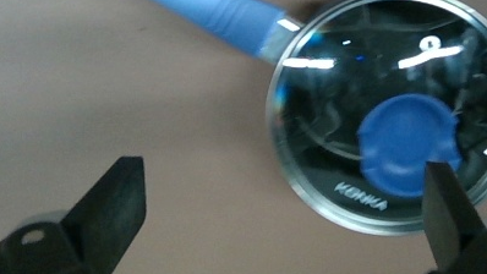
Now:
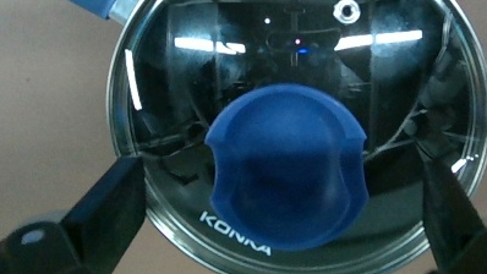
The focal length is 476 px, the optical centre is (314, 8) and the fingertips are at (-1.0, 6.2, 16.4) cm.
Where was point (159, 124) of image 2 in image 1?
[302, 126]
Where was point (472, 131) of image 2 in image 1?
out of view
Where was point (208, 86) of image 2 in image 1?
[337, 98]
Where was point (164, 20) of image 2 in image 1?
[305, 58]
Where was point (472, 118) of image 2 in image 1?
out of view
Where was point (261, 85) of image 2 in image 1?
[383, 95]
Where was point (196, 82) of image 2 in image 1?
[328, 96]
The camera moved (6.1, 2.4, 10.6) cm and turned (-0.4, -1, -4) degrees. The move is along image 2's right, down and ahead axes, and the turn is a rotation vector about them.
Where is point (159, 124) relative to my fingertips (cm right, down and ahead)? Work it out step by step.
Match in image 1: (302, 126)
Lens distortion: small
Without the rotation = (302, 126) rotated by (0.4, 1, 4) degrees = (302, 122)
Disparity in x = 302 - 159 = 143 px
Pixels from centre = 302 - 314 = -12 px
Depth = (focal length * move right - pixels from centre * move ahead) / disparity = (476 * 6.1 - (-12) * 10.6) / 143 = (2903.6 - (-127.2)) / 143 = 3030.8 / 143 = 21.2 cm
Right of the camera = (x - centre x) * depth / focal length = (159 - 314) * 21.2 / 476 = -6.9 cm
Down from the camera = (y - centre y) * depth / focal length = (124 - 8) * 21.2 / 476 = 5.2 cm
From the fingertips = (right, down, depth) - fingertips = (-6.9, 5.2, 21.2) - (-1.0, 6.2, 16.4) = (-5.9, -1.0, 4.8) cm
Is that point where the fingertips would close? no
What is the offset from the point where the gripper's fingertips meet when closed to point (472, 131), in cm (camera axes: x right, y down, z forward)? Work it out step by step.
Match in image 1: out of view, so can't triangulate
Estimated depth ≈ 21.0 cm
Right of the camera = (x - centre x) * depth / focal length = (472 - 314) * 21.0 / 476 = 7.0 cm
Down from the camera = (y - centre y) * depth / focal length = (131 - 8) * 21.0 / 476 = 5.4 cm
From the fingertips = (right, down, depth) - fingertips = (7.0, 5.4, 21.0) - (-1.0, 6.2, 16.4) = (8.0, -0.8, 4.6) cm
Is that point where the fingertips would close? no
